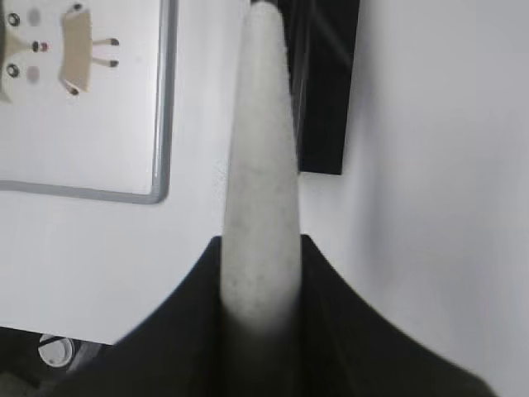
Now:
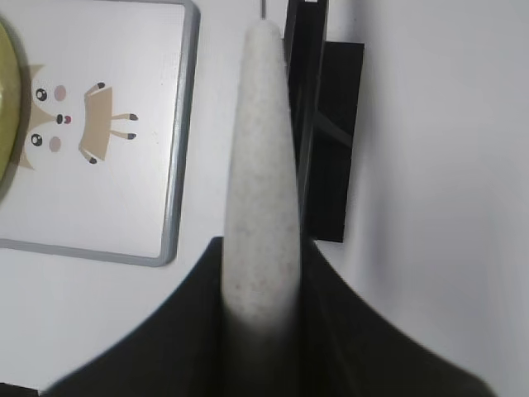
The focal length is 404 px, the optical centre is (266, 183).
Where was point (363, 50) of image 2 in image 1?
out of view
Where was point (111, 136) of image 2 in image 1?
[92, 64]
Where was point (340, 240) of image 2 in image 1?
[339, 173]
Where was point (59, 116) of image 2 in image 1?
[35, 43]
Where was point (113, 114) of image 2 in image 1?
[93, 39]
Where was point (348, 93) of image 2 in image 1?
[349, 7]
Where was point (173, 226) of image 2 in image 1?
[163, 160]
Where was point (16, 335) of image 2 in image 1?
[7, 277]
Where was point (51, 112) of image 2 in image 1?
[26, 38]
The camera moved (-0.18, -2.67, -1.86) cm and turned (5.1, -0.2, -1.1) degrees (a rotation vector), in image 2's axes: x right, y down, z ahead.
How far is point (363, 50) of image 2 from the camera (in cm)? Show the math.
Same point in image 1: out of view, so can't triangulate
Depth by eye ≈ 31.7 cm
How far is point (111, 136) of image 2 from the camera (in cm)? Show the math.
Same point in image 1: (92, 64)
Lens distortion: small
Without the rotation = (92, 64) rotated by (-5.1, 0.2, 1.1) degrees = (99, 99)
Disparity in y = 99 - 136 = -37 px
Pixels from centre = 99 - 183 = -84 px
Depth = (focal length · move down - pixels from centre · move ahead) / disparity = (404 · (-2.67) - (-84) · (-1.86)) / (-37) = (-1078.68 - 156.24) / (-37) = -1234.92 / (-37) = 33.4 cm
